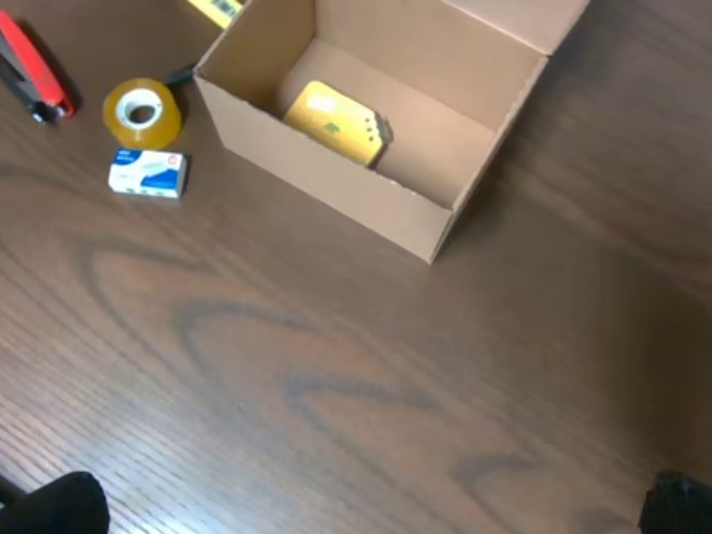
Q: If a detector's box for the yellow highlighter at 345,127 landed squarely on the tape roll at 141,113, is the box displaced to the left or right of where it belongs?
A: Left.
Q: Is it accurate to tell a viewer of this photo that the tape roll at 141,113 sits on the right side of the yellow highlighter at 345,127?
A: No.
